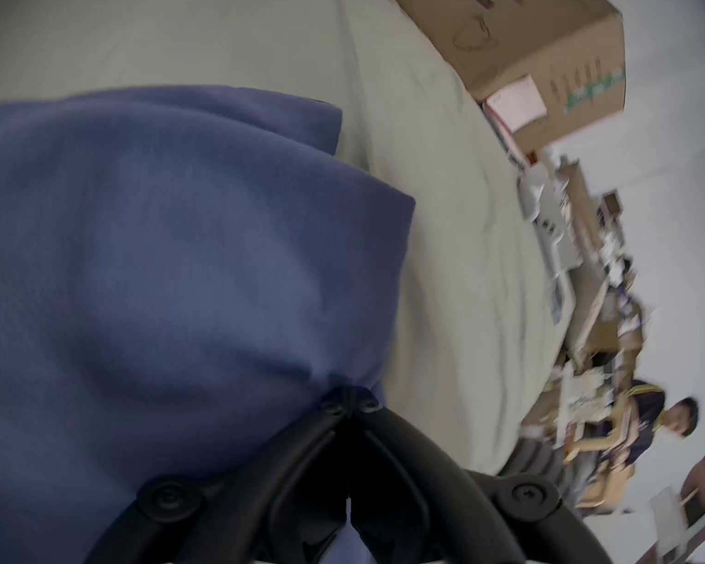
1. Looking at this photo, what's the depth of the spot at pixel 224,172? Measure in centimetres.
8.4
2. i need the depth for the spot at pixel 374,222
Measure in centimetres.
12.4
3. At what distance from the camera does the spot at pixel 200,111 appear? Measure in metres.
0.083
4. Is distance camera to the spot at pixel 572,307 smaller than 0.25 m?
no
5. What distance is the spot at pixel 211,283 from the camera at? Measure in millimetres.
79
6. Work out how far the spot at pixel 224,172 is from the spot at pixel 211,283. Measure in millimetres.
41
